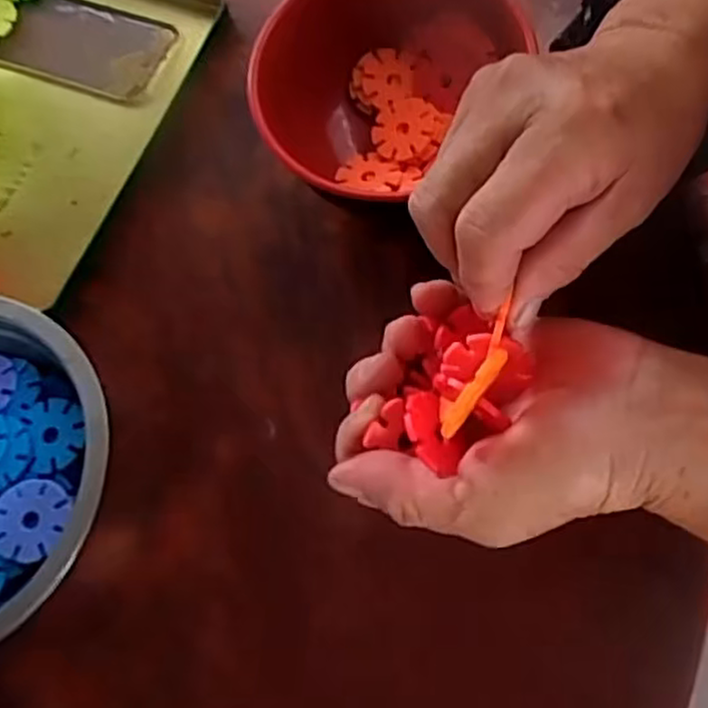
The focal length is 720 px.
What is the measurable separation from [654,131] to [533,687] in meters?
0.232

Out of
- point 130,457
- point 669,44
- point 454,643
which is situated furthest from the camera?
point 130,457

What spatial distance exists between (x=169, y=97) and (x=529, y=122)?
0.886ft

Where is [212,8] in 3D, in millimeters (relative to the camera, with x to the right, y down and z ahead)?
(-74, -195, 409)

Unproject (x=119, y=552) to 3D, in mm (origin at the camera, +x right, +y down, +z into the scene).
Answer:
(-95, 83, 349)

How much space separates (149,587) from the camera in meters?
0.342

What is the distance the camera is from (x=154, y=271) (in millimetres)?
380

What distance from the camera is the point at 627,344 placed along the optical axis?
226 mm

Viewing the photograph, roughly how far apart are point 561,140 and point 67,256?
280 mm

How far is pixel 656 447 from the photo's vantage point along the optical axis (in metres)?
0.209

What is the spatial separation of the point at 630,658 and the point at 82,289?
304 millimetres

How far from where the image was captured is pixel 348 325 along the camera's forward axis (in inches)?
13.76

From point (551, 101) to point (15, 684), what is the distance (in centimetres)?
31.4

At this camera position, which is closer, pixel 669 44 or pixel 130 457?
pixel 669 44

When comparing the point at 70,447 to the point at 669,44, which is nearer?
the point at 669,44

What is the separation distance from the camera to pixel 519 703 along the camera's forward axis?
0.304 meters

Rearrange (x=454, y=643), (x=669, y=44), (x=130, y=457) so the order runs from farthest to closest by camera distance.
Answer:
(x=130, y=457), (x=454, y=643), (x=669, y=44)

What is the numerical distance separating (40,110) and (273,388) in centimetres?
20.3

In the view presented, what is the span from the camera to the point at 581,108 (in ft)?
0.597

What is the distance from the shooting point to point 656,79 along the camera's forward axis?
0.199 metres

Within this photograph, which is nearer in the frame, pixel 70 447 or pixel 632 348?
pixel 632 348

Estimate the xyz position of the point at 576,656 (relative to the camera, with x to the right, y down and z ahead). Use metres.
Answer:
(0.096, 0.126, 0.302)

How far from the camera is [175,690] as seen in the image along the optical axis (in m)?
0.329
